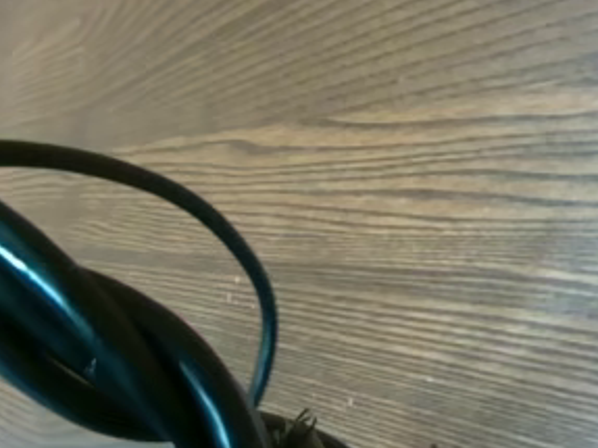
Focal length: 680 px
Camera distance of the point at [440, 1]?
~29.7 cm.
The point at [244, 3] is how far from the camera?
~39.7 cm.
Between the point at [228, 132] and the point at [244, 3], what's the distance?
~7.8 cm.
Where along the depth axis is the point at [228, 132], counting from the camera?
~39.0 cm.
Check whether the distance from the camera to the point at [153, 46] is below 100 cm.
Yes.
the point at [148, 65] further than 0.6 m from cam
No.
